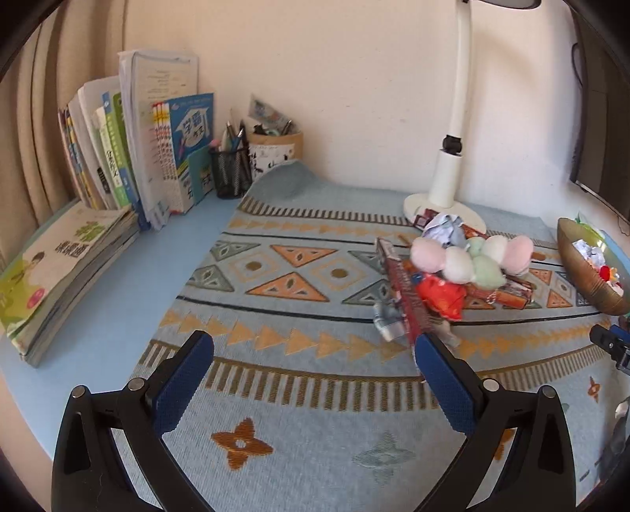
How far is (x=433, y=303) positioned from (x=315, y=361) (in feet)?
0.410

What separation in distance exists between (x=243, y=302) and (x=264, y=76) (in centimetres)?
41.0

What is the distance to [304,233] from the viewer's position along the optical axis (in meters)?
0.339

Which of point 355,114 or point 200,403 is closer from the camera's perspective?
point 200,403

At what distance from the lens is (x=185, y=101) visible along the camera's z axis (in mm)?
298

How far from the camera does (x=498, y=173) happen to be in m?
0.389

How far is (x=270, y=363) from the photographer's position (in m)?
0.186

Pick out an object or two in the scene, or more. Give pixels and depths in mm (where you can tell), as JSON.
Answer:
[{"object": "ribbed golden bowl", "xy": [583, 276]}, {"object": "red-orange toy", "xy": [441, 295], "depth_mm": 215}]

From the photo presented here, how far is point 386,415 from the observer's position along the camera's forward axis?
149mm

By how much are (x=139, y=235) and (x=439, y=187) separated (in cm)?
53.3

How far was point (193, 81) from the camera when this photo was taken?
342 millimetres

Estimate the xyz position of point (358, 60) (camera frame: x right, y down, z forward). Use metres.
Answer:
(0.081, -0.360, 0.315)

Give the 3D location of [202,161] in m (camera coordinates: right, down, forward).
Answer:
(-0.217, -0.201, 0.414)

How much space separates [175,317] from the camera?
0.706 ft

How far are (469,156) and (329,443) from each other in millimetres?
527

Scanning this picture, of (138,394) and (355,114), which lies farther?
(355,114)

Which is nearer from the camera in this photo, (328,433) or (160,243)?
(328,433)

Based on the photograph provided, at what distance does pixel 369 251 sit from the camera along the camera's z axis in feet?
1.010
